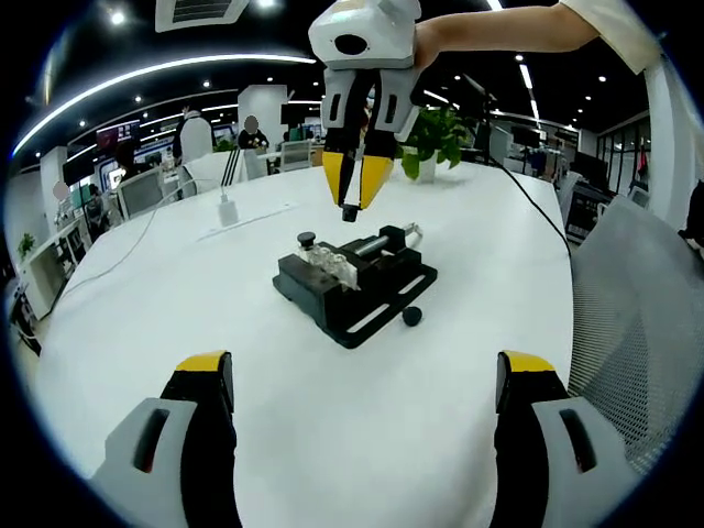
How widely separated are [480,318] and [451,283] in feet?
0.212

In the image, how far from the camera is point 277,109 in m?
4.542

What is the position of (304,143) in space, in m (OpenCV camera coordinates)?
(-0.789, -1.579, 2.938)

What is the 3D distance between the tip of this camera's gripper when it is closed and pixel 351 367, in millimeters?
58

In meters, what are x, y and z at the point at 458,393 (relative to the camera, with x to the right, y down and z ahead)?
(0.071, 0.100, 0.138)

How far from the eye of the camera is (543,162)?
346.9 centimetres

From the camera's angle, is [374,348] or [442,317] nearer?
[374,348]

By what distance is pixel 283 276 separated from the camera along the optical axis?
0.736ft

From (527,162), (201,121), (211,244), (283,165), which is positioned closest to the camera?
(211,244)

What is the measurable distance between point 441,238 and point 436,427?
0.997 feet

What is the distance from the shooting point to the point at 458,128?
0.669m

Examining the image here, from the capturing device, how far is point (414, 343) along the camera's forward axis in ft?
0.608

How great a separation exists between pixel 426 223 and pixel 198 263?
0.410m

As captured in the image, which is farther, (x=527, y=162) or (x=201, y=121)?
(x=527, y=162)

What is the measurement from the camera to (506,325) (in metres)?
0.194

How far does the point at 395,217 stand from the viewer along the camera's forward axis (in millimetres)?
461

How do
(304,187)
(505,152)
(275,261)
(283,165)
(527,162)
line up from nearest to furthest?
1. (275,261)
2. (304,187)
3. (283,165)
4. (527,162)
5. (505,152)

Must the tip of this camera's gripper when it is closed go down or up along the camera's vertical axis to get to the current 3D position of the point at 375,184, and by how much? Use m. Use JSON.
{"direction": "up", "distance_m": 0.116}

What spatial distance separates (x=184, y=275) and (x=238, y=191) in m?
0.589

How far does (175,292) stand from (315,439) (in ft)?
0.868

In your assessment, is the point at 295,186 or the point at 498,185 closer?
the point at 295,186

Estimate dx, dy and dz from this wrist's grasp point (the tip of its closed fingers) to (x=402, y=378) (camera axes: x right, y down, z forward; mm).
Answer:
(28, 33, 40)

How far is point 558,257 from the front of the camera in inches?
12.11

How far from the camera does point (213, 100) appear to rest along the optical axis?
158.21 inches

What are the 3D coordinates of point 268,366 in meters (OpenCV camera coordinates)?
(-0.074, 0.089, 0.162)

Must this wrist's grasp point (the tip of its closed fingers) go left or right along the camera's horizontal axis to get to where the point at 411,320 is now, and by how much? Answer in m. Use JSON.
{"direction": "right", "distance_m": 0.043}

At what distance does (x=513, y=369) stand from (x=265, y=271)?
28.6 centimetres
